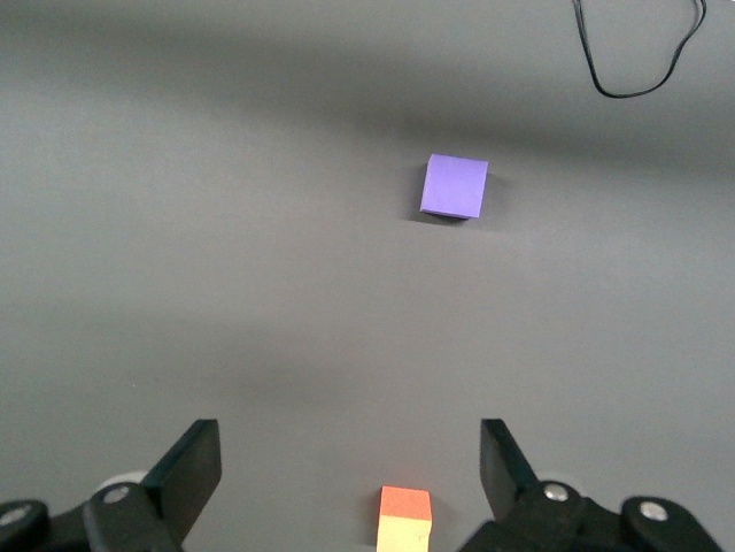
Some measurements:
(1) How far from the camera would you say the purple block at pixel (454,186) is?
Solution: 47.8 centimeters
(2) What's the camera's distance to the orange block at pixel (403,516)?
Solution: 51.9 centimeters
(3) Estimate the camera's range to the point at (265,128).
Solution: 54.2 centimeters
